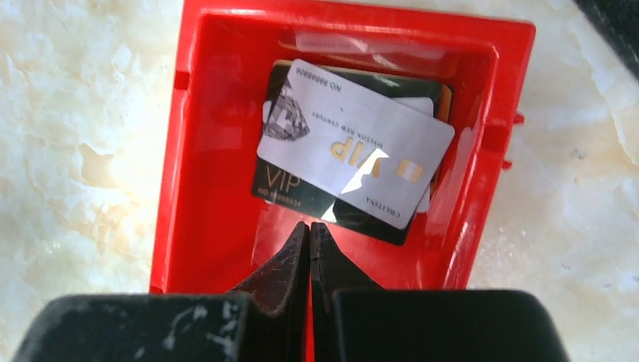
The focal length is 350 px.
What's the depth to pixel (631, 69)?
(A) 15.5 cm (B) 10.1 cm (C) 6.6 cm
(A) 15.5 cm

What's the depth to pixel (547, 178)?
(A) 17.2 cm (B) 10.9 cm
(A) 17.2 cm

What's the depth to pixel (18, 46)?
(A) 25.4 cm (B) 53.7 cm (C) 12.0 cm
(A) 25.4 cm

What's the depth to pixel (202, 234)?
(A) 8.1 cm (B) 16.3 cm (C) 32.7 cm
(B) 16.3 cm

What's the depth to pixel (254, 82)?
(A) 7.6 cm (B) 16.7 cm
(B) 16.7 cm

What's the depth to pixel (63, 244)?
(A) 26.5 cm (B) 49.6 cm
(A) 26.5 cm

